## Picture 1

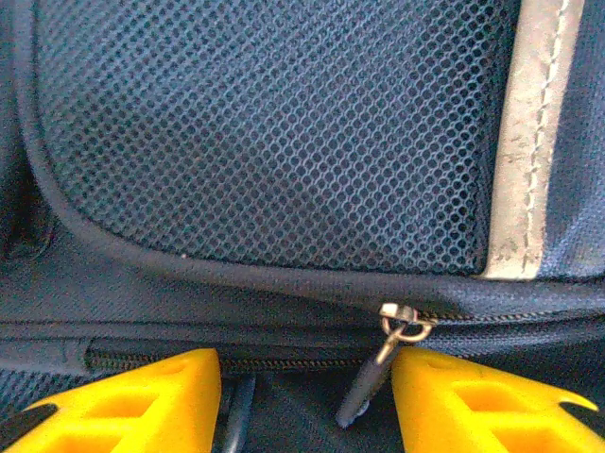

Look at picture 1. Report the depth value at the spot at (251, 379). About 3.9 inches.
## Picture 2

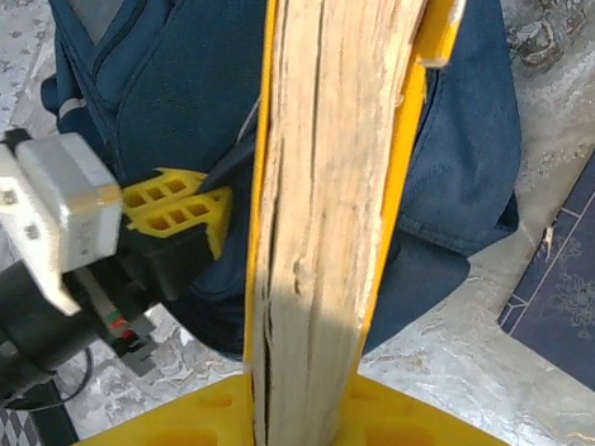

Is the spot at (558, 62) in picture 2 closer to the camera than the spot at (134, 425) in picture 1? No.
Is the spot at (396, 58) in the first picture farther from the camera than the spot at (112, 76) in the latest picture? No.
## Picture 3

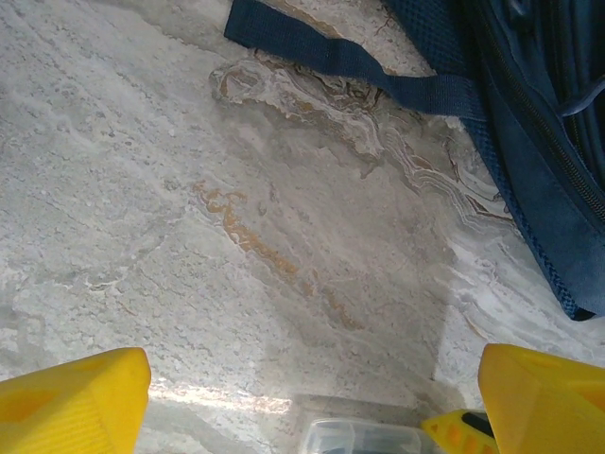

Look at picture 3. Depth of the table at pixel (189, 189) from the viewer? About 7.4 inches.
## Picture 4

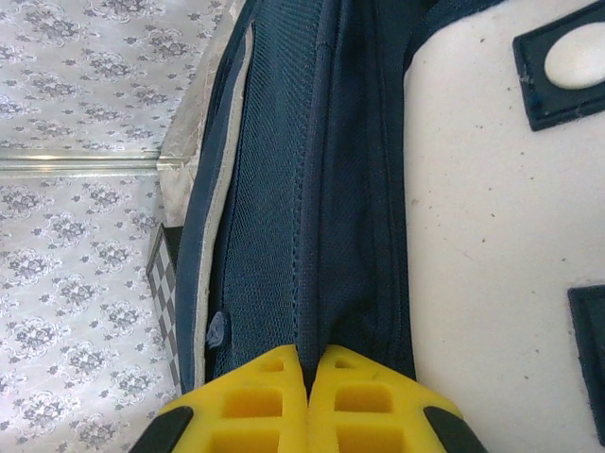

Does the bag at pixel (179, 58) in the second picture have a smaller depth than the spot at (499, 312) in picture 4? No.
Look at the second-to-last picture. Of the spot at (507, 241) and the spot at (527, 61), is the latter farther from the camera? No.
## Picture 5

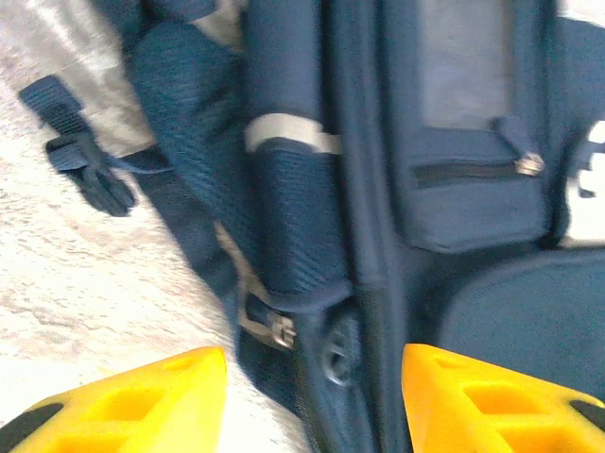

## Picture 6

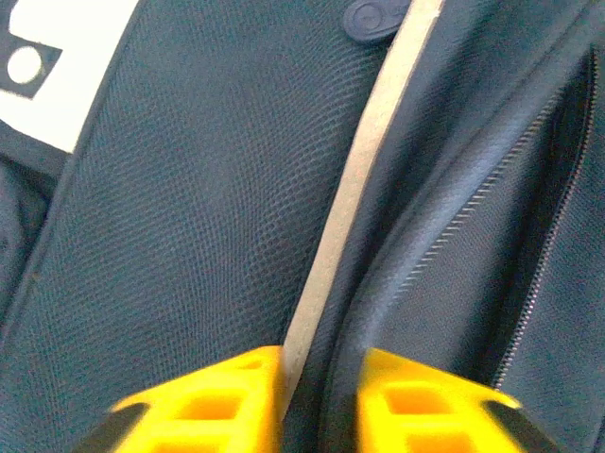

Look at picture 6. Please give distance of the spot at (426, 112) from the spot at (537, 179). About 2.1 inches.
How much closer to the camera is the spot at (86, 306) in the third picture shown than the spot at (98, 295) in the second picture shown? 2.0 inches.
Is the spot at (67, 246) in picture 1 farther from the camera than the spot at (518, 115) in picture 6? Yes.
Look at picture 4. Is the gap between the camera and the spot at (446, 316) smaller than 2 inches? No.
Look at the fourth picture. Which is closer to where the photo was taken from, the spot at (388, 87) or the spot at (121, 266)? The spot at (388, 87).
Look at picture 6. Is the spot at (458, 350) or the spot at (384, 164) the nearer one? The spot at (384, 164).
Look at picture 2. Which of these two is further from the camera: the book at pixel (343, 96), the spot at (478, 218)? The spot at (478, 218).
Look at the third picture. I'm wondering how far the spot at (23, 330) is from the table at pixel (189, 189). About 3.9 inches.
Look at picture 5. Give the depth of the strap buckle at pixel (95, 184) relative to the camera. About 5.9 inches.
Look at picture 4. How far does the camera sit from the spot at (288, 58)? About 4.4 inches.
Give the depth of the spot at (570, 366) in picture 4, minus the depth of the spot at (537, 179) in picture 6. -1.9 inches.
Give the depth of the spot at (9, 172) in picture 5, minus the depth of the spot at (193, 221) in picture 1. 2.8 inches.
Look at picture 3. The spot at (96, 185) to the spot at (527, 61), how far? About 9.2 inches.
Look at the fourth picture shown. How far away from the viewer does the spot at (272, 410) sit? About 2.8 inches.
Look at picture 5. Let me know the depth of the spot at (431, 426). About 2.8 inches.
